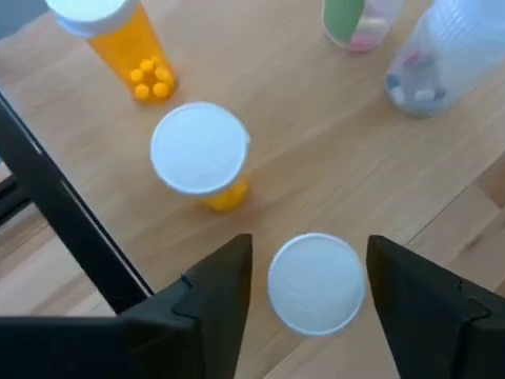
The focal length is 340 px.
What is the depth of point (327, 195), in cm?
15.5
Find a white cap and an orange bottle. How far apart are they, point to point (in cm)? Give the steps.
White cap: at (200, 137), depth ≈ 9.4 cm
Orange bottle: at (110, 22), depth ≈ 10.2 cm
Gap in the image plane ≈ 4.7 cm
Depth gap = 10.2 − 9.4 = 0.8 cm
Distance = √(gap in the image plane² + depth gap²) = √(4.7² + 0.8²) = 4.8 cm
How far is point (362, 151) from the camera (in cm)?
16.0
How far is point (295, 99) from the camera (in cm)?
16.2
